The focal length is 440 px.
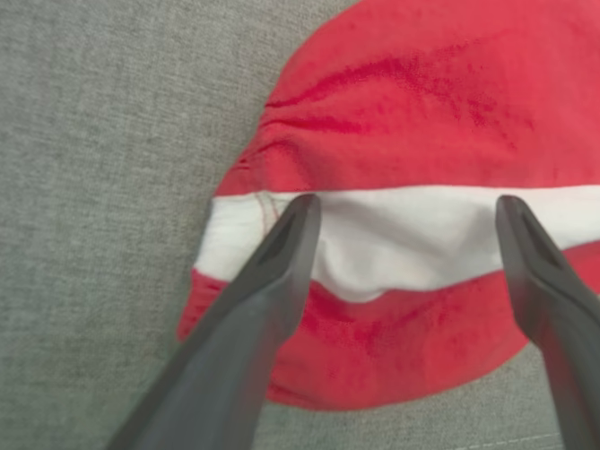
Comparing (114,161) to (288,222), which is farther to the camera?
(114,161)

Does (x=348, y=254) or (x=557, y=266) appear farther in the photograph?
(x=348, y=254)

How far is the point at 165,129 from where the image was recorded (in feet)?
0.414

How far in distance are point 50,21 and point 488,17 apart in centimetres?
11.6

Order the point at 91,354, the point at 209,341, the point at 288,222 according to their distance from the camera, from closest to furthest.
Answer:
the point at 209,341
the point at 288,222
the point at 91,354

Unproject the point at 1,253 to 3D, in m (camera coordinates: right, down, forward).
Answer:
(-0.065, 0.006, 0.112)

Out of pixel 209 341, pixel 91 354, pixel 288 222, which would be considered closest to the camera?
pixel 209 341

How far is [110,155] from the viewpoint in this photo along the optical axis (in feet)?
0.396

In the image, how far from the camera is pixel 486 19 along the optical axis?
0.112 metres

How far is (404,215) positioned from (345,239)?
1.6 centimetres

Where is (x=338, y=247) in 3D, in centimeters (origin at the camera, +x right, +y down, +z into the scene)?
(1.0, 0.5, 10.7)

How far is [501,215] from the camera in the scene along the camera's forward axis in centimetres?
9.0

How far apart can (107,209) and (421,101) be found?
0.084 m

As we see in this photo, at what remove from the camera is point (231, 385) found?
7.0 cm

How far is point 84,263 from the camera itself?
0.383ft

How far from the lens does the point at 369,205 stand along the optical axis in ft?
0.340

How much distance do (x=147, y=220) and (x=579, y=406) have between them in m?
0.104

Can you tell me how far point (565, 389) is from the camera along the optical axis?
0.207ft

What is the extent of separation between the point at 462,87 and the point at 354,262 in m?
0.055

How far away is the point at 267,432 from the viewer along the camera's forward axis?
4.97 inches

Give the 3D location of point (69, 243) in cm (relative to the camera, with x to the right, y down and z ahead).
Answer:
(-5.3, 0.4, 11.6)

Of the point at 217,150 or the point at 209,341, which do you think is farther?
the point at 217,150

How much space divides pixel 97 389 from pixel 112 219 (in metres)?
0.040
